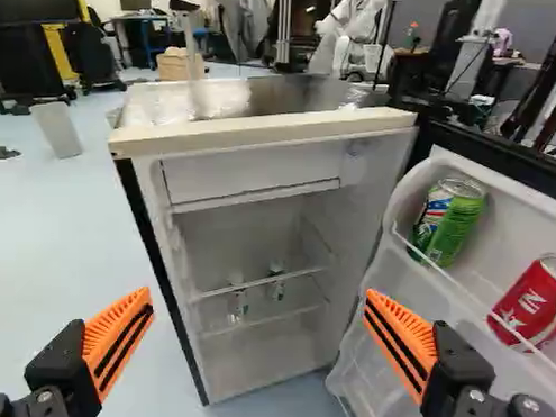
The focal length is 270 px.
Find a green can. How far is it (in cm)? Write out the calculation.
Pixel: (452, 211)
Edge pixels: (426, 253), (467, 180)
Size in pixels = sqrt((467 - 426)^2 + (253 - 180)^2) = 84 px
Physical size ≈ 10.8 cm
Distance from the camera = focal length * physical size / size in pixels = 270 * 10.8 / 84 = 34.7 cm
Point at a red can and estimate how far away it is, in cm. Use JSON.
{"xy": [555, 291], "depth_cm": 24.3}
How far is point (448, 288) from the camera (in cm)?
35.7
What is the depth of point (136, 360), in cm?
88.3
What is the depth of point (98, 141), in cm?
252.5
